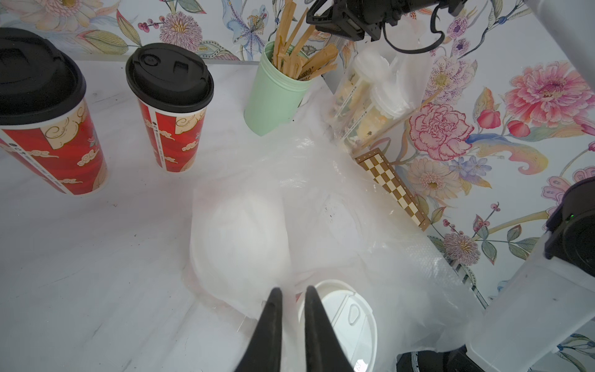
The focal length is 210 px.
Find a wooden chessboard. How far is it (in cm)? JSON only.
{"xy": [372, 160], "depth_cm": 57.9}
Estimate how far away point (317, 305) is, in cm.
8.1
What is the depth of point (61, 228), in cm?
26.9
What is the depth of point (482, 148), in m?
0.50
